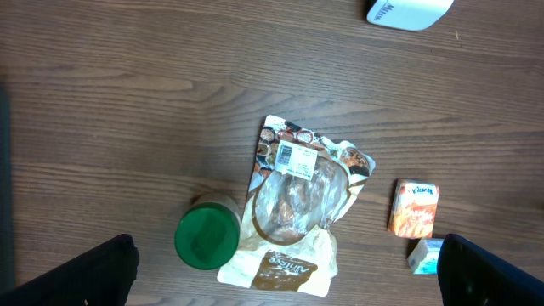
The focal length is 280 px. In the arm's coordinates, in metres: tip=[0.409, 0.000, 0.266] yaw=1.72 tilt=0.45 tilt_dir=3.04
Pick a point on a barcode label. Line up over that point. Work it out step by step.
Barcode label: pixel (297, 156)
Spot straight below the gripper: (248, 175)
Gap right in the image ≈ 0.059 m
Gap up in the image ≈ 0.025 m
Image right, in the arm's axes = (cos(yaw), sin(yaw)) = (cos(1.72), sin(1.72)) = (-0.149, 0.989)
Image up, in the arm's axes = (-sin(yaw), cos(yaw)) = (-0.989, -0.149)
Move = gap right · image right + gap up · image up = 0.059 · (-0.149, 0.989) + 0.025 · (-0.989, -0.149) = (-0.034, 0.055) m
Goal = tip + move = (0.409, 0.000) + (-0.034, 0.055) = (0.375, 0.055) m
Length of the move = √((-0.034)² + 0.055²) = 0.065 m
Lined up before moving (within 0.02 m)? 0.065 ≥ 0.02, so no
